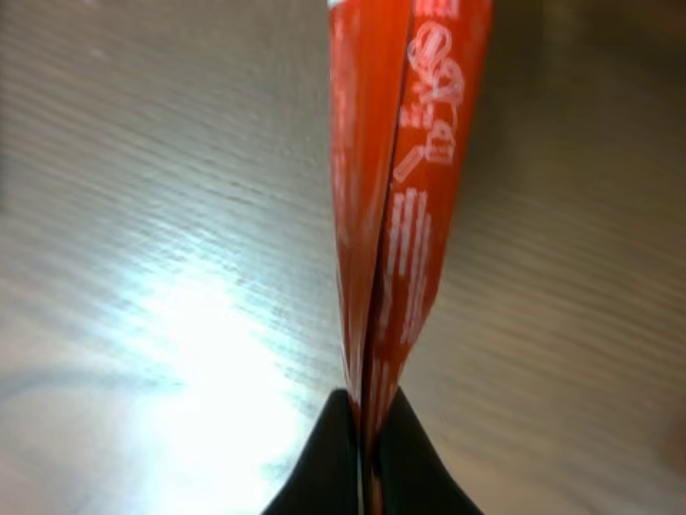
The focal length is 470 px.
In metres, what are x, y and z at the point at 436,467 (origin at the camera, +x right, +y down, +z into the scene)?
(0.013, 0.028, 0.062)

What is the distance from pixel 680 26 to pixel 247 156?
15.6cm

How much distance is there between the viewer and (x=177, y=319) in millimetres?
187

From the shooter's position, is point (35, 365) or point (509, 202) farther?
point (35, 365)

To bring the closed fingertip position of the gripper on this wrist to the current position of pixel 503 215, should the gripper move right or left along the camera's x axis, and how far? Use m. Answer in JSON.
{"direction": "right", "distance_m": 0.058}

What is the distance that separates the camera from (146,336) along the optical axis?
18.9 cm

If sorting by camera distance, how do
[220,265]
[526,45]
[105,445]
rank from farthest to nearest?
[105,445] > [220,265] > [526,45]

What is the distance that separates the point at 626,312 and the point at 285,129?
5.91 inches

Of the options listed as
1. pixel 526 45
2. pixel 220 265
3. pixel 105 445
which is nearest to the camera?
pixel 526 45

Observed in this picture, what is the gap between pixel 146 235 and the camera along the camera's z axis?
17.8cm

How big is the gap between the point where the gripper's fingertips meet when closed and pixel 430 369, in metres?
0.101

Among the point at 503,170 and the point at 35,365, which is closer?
the point at 503,170

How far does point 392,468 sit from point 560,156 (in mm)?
142

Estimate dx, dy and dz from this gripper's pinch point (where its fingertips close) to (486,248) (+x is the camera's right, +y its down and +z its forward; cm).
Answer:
(5.2, -3.8, 8.0)

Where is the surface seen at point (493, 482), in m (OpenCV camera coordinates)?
(0.067, 0.100, 0.203)

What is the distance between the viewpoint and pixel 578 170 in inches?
6.55

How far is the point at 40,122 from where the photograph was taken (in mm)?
167

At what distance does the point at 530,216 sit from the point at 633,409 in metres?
0.098

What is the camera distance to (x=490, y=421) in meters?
0.195

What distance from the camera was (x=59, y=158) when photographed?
171 millimetres

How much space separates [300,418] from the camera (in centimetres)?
19.7

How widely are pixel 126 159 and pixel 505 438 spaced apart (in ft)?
0.619

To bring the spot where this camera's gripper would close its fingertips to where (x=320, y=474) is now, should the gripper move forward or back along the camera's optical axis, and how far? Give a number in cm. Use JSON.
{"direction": "back", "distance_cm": 3.3}

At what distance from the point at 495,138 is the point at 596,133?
0.037 metres

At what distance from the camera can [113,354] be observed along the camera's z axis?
0.191m

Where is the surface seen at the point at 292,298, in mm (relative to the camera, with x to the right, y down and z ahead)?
(-20, 16, 183)

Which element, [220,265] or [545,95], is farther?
[220,265]
